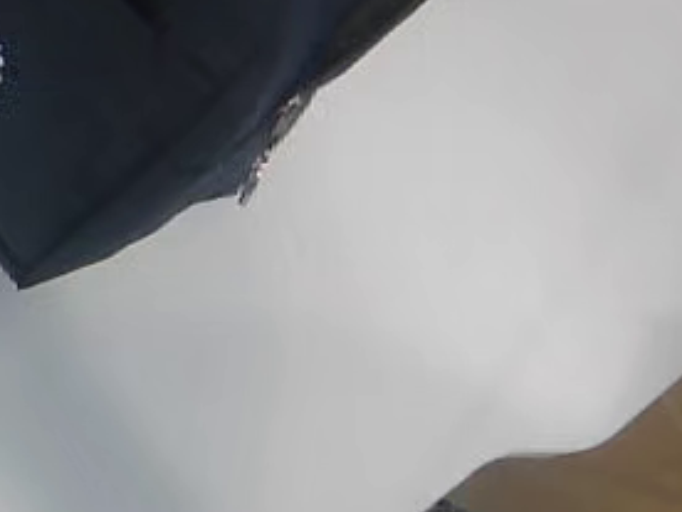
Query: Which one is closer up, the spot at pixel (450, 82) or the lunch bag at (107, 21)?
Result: lunch bag at (107, 21)
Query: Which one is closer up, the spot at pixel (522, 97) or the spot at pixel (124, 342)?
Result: spot at pixel (124, 342)
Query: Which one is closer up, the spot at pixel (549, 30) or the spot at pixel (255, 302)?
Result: spot at pixel (255, 302)
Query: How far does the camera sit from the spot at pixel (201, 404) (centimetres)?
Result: 46.5
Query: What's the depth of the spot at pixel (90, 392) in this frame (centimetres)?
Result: 44.5
